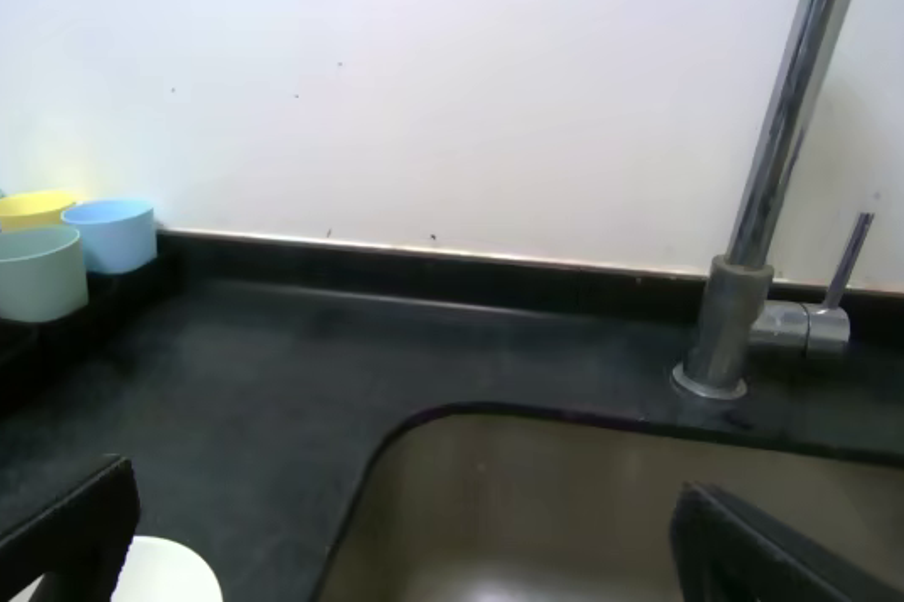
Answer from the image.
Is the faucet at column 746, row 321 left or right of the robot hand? Right
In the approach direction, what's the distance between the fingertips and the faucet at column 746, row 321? 25 cm
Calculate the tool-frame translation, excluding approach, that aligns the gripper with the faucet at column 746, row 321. Right: 22 cm; down: 11 cm
